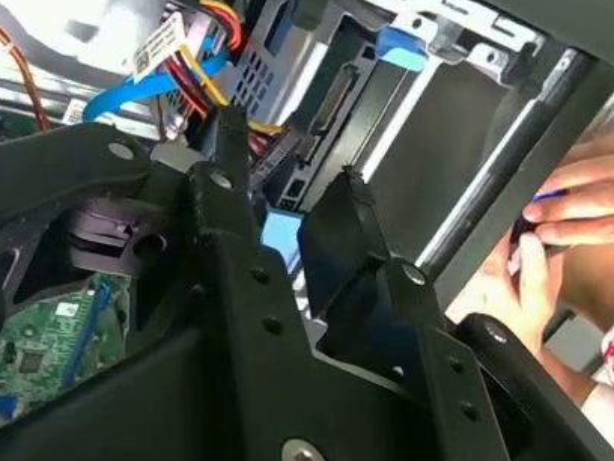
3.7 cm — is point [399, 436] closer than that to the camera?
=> no
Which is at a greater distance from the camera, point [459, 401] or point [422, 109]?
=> point [422, 109]
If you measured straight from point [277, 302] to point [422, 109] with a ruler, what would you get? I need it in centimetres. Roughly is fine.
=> 21
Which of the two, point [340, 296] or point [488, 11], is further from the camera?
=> point [488, 11]
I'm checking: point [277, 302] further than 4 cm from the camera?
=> yes
